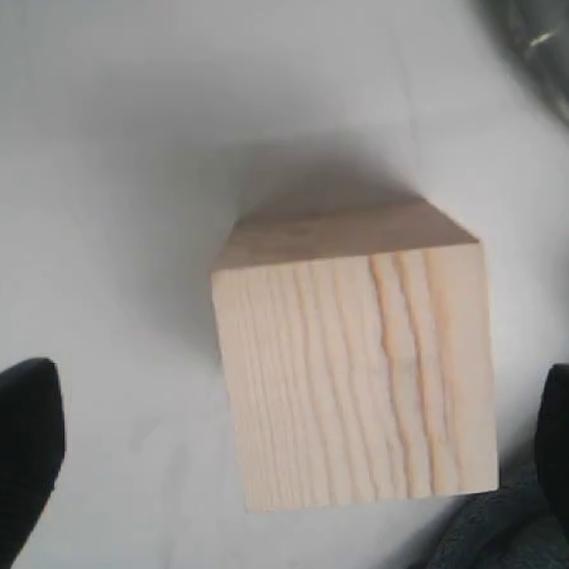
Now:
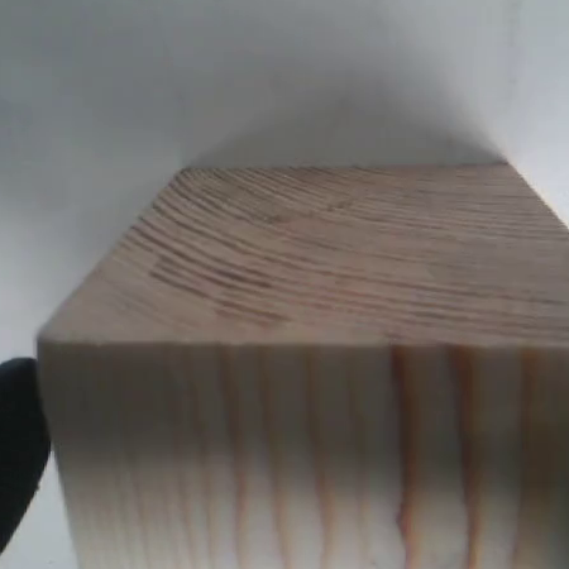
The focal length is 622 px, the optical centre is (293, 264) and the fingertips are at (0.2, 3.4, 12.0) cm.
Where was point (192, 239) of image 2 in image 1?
[262, 241]
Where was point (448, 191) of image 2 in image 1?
[392, 210]
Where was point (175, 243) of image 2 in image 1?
[254, 243]
